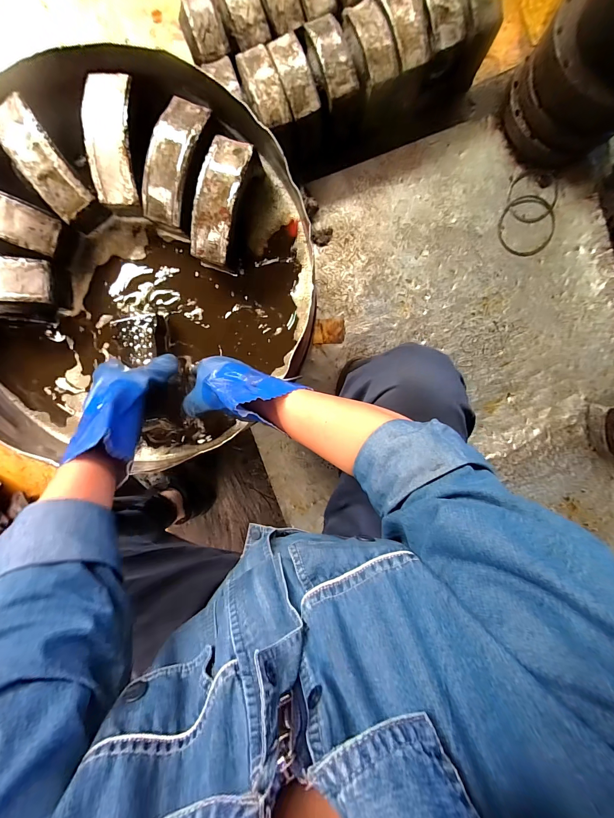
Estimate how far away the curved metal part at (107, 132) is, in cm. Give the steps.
Opposite edges: (104, 72), (115, 209)
Actual span ≈ 18.8 cm
Span in the image = √((115 - 104)² + (209 - 72)²) = 137 px
Focal length ≈ 320 px
Distance = focal length · actual span / span in the image = 320 · 18.8 / 137 = 43.9 cm
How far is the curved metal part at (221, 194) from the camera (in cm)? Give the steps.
Opposite edges: (234, 139), (200, 262)
Actual span ≈ 18.6 cm
Span in the image = √((234 - 200)² + (262 - 139)²) = 128 px
Distance = focal length · actual span / span in the image = 320 · 18.6 / 128 = 46.5 cm
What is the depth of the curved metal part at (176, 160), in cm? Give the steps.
Opposite edges: (188, 100), (154, 222)
Actual span ≈ 17.4 cm
Span in the image = √((188 - 154)² + (222 - 100)²) = 127 px
Distance = focal length · actual span / span in the image = 320 · 17.4 / 127 = 43.8 cm
